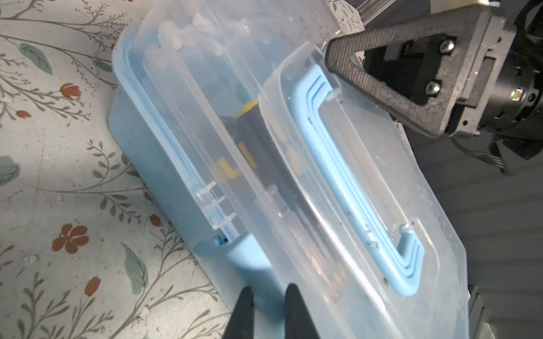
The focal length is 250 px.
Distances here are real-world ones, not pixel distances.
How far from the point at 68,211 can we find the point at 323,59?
17.8cm

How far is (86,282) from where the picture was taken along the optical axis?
0.15m

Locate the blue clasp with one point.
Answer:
[243,258]

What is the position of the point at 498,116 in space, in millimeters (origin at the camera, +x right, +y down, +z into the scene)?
(167, -37, 183)

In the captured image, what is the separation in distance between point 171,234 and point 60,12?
0.18m

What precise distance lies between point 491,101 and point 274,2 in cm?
16.3

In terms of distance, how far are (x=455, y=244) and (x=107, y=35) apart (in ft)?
1.05

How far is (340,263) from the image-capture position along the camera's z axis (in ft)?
0.38

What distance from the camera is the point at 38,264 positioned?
137 mm

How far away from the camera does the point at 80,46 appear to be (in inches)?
7.14

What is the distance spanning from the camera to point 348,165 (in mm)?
133

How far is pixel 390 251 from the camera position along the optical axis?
12.6cm

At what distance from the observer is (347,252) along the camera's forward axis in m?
0.11

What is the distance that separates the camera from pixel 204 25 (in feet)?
0.34

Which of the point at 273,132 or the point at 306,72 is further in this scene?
the point at 306,72

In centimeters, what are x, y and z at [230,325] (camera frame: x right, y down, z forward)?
(-1.2, 4.3, 7.6)

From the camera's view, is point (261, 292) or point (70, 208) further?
point (70, 208)

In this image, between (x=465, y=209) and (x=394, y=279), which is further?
(x=465, y=209)
